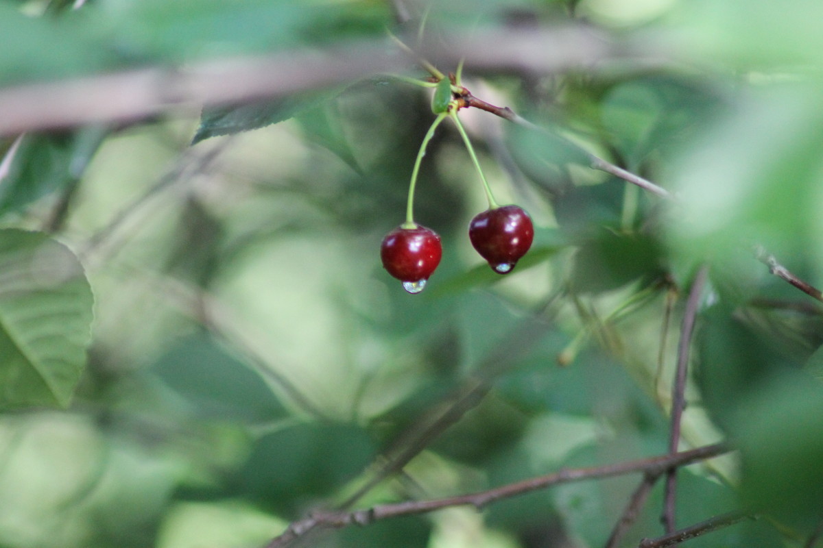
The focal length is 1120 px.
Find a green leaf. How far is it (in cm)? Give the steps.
Location: (258, 114)
Edges: (197, 131), (341, 91)
Size in pixels = sqrt((341 - 197)^2 + (131 - 91)^2) = 149 px
Physical size: about 3.6 cm
Depth = focal length * physical size / size in pixels = 1120 * 3.6 / 149 = 27.1 cm
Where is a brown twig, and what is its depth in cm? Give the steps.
Location: (680, 388)
Edges: (667, 531), (704, 266)
Size in pixels = sqrt((704 - 667)^2 + (531 - 266)^2) = 268 px
Physical size: about 7.4 cm
Depth = focal length * physical size / size in pixels = 1120 * 7.4 / 268 = 30.9 cm
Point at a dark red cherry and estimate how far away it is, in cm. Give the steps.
Location: (502, 235)
Edges: (491, 267), (511, 205)
Size in pixels = sqrt((511 - 491)^2 + (267 - 205)^2) = 65 px
Physical size: about 1.7 cm
Depth = focal length * physical size / size in pixels = 1120 * 1.7 / 65 = 29.3 cm
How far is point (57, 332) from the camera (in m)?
0.29
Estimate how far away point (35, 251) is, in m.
0.30
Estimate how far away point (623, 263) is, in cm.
33.0
